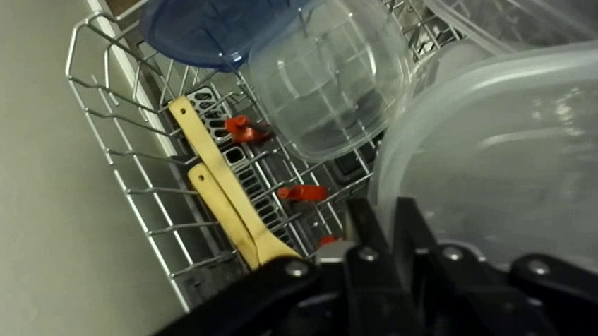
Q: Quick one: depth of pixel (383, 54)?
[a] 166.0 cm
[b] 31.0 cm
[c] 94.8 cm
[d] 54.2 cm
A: d
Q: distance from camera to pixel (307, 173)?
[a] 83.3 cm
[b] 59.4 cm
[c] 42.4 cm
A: b
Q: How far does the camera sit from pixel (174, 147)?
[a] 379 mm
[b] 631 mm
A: b
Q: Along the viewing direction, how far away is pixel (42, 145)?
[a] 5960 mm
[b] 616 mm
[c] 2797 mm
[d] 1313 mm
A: b
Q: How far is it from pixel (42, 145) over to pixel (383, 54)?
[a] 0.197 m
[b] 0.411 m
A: b
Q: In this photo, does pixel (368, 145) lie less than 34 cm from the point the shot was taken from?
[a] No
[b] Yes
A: a
